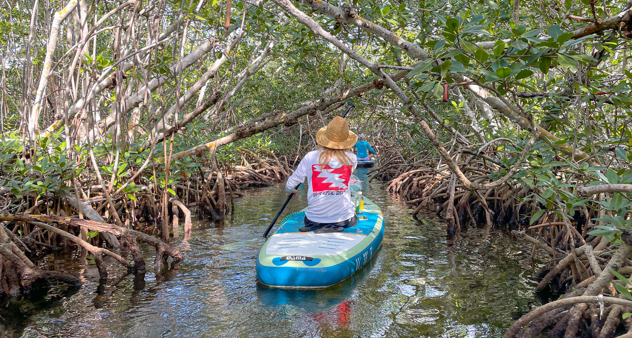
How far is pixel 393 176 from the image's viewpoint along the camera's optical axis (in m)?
12.4

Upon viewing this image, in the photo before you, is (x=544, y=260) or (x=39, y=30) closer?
(x=544, y=260)

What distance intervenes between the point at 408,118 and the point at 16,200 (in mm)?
7232

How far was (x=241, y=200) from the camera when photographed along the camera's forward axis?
29.3 feet

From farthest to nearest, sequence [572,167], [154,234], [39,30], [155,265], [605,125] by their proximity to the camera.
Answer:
[39,30] → [154,234] → [155,265] → [605,125] → [572,167]

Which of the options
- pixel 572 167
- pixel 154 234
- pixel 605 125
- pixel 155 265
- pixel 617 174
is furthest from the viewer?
pixel 154 234

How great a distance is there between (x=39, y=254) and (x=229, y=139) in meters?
2.38

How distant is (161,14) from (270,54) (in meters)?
5.67

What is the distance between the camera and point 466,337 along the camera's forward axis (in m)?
2.92

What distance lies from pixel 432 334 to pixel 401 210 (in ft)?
16.5

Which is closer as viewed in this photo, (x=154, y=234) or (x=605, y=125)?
(x=605, y=125)

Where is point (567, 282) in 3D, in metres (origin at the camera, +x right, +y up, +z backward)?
(1.96, -0.88, -3.39)

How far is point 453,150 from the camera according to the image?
799cm

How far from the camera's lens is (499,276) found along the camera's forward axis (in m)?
4.19

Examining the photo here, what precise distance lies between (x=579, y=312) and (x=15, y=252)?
12.7 feet

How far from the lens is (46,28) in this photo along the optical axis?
5.60 metres

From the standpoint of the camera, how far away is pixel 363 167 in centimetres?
1653

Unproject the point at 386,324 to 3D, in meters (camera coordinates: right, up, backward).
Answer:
(0.50, -1.11, -3.11)

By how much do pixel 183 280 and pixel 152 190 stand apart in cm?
249

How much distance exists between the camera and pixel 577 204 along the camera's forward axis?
113 inches

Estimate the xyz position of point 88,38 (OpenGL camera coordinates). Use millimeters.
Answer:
(-1866, 1069, -3578)

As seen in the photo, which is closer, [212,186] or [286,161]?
[212,186]

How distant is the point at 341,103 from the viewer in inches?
196
